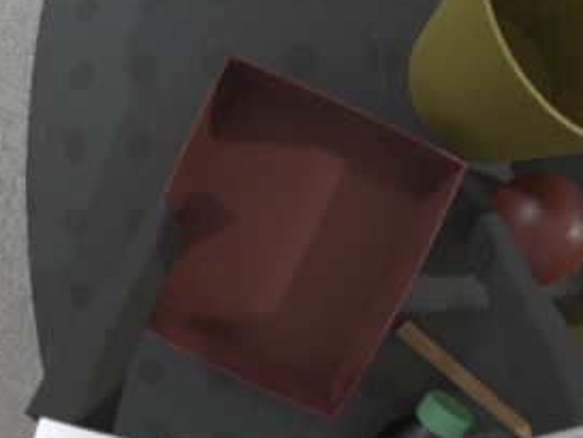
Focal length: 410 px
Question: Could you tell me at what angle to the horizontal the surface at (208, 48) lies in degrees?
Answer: 0

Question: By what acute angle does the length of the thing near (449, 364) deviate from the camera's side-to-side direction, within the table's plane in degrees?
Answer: 42

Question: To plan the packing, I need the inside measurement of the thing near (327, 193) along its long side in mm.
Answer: 130

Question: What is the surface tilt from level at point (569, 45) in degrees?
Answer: 90

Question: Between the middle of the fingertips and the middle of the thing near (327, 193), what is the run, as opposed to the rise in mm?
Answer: 22

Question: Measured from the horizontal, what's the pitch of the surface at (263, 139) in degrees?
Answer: 0

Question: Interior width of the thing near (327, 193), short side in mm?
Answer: 112

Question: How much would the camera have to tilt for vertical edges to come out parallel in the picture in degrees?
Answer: 84

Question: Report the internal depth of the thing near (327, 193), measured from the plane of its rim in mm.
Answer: 37

